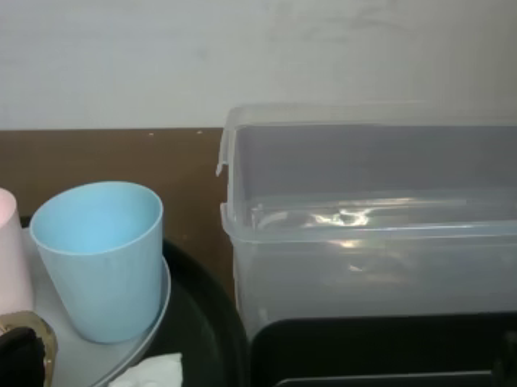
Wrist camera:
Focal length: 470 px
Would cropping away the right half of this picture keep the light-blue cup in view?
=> yes
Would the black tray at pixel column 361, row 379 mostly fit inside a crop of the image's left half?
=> no
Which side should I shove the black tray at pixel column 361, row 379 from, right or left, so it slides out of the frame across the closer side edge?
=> left
